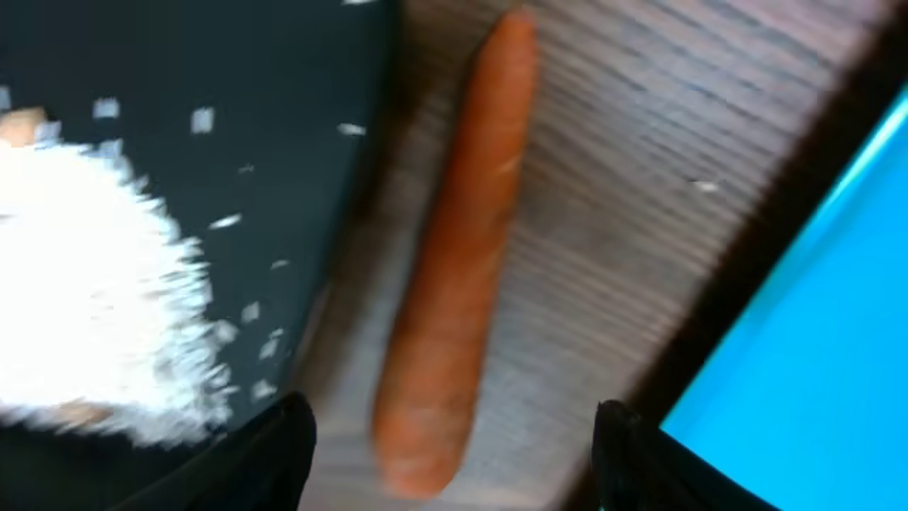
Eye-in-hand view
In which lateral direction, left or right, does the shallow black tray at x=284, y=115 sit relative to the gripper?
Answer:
left
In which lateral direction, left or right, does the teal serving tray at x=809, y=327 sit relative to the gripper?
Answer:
right
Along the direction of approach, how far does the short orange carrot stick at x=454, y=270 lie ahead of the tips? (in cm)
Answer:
3.8
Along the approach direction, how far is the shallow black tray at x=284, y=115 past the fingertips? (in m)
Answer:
0.057
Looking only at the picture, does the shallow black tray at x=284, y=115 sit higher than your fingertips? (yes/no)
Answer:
Yes
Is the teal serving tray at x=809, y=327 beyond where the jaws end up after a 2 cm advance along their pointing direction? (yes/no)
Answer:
Yes
